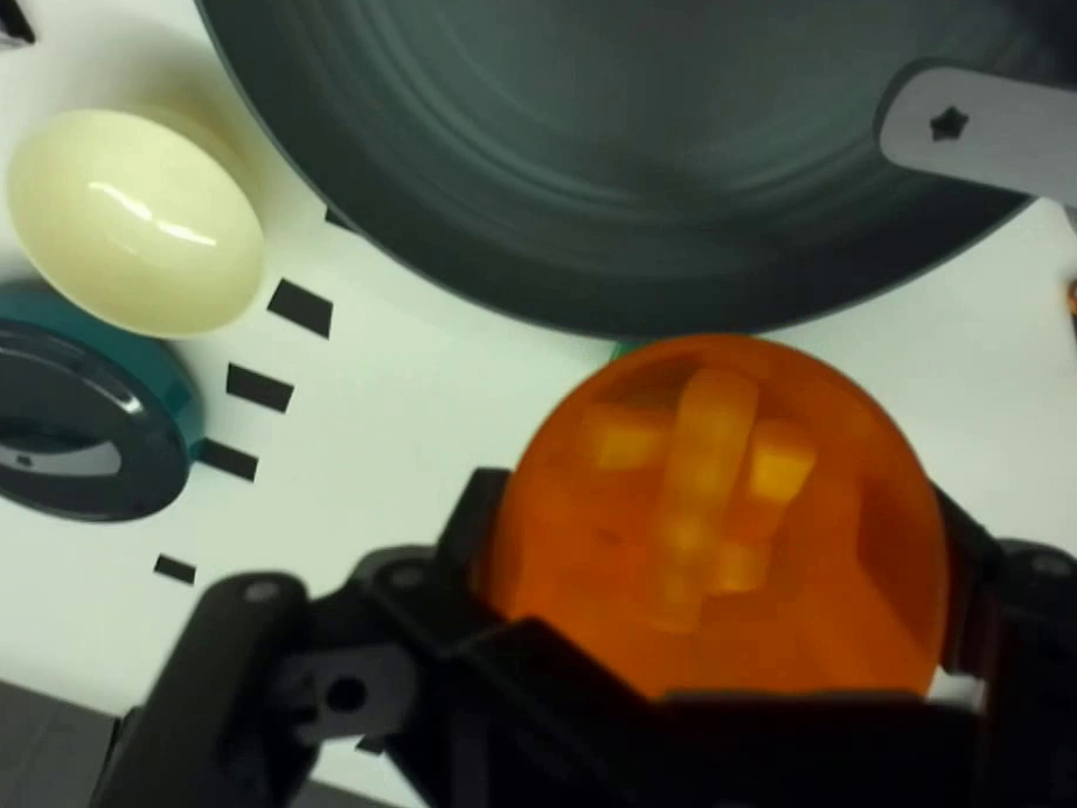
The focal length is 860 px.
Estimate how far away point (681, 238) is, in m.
0.283
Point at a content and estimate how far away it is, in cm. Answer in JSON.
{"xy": [707, 434], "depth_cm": 14.1}
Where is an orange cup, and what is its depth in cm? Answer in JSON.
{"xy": [806, 620], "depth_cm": 14.3}
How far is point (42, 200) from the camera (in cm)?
28.9
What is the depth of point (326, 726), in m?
0.115
